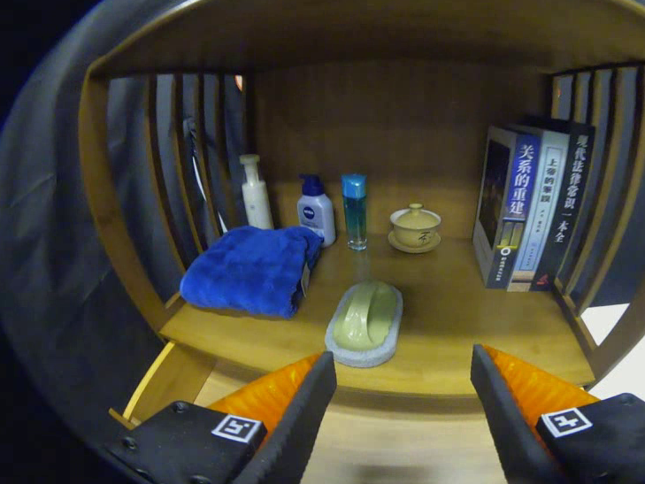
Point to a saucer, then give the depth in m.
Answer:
(415, 250), 0.447 m

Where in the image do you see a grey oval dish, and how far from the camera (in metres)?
[364, 323], 0.285 metres

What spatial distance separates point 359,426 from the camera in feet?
0.915

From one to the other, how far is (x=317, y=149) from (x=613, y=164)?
1.625 ft

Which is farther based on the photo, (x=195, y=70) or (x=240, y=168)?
(x=240, y=168)

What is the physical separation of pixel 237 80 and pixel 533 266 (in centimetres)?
64.6

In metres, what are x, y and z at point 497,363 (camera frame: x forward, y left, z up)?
(0.109, -0.081, -0.072)

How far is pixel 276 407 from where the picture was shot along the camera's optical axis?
9.5 cm

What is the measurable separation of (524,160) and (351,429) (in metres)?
0.416

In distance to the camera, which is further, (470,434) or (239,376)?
(239,376)

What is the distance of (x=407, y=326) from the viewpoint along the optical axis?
314mm

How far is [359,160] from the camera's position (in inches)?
20.27

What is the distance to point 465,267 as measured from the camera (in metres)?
0.401

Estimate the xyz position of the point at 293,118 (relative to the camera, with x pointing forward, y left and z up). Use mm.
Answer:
(518, 73, 277)

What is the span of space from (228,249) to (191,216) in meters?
0.096

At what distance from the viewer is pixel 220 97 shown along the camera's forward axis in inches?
17.73

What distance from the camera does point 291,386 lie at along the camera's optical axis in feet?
0.377

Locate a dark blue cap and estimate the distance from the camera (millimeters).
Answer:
(310,186), 490 millimeters

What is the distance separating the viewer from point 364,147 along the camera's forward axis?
49.9 cm

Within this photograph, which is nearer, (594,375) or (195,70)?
(594,375)

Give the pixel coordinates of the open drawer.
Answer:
(395, 459)
